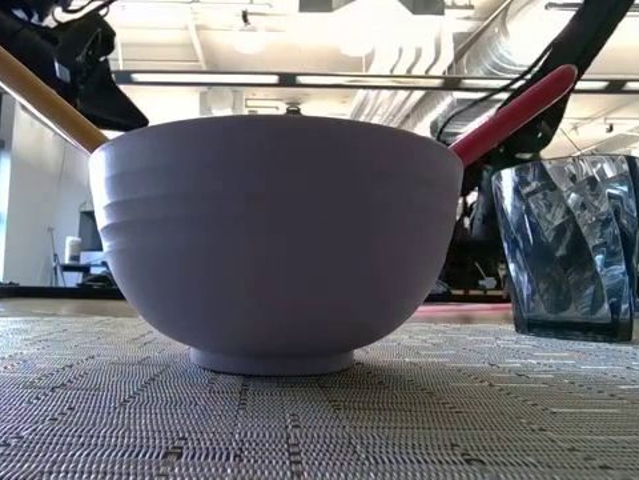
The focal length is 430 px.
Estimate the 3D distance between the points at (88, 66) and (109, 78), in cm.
2.7
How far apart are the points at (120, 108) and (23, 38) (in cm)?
11.7
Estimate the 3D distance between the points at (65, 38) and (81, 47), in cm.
1.6
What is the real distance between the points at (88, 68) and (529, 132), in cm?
50.3
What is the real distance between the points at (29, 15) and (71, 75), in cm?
14.8
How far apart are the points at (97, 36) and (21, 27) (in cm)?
10.6
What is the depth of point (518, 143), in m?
0.522
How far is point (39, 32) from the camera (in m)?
0.469
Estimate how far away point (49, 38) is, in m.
0.478
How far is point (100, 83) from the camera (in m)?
0.485
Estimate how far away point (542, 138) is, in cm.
52.3
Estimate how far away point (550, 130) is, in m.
0.526
